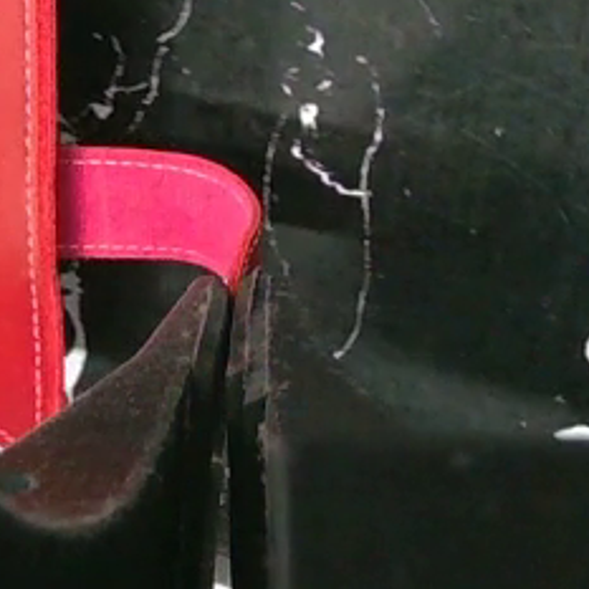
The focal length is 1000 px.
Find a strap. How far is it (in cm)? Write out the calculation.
Location: (127, 200)
Edges: (59, 194), (258, 230)
Span in pixels = √((258 − 59)² + (230 − 194)²) = 202 px
True span ≈ 3.6 cm
Depth = focal length × true span ÷ span in pixels = 1000 × 3.6 ÷ 202 = 17.8 cm
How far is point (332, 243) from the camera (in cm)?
18.8
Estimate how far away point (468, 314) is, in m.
0.181
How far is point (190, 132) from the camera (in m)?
0.192
